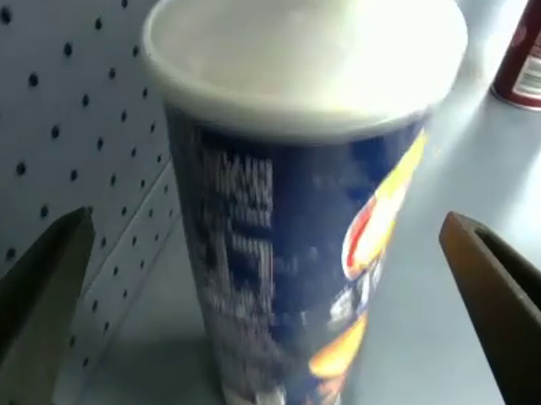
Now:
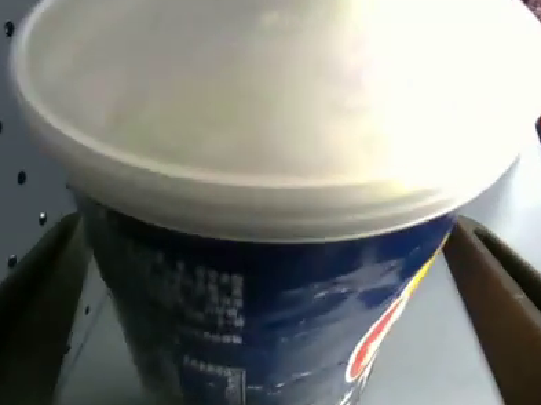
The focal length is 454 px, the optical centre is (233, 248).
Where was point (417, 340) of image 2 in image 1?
[431, 305]
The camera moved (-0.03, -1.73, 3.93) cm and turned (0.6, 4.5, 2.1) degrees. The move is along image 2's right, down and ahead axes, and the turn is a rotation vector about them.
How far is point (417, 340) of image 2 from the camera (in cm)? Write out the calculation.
Match in image 1: (431, 305)
Lens distortion: small
Without the rotation = (431, 305) rotated by (-0.6, -4.5, -2.1) degrees = (392, 302)
Parallax in y = 302 - 340 = -38 px
Pixels from centre = 302 - 248 = 54 px
Depth = (focal length * move down - pixels from centre * move ahead) / parallax = (454 * (-1.73) - 54 * 3.93) / (-38) = (-785.42 - 212.22) / (-38) = -997.64 / (-38) = 26.3 cm
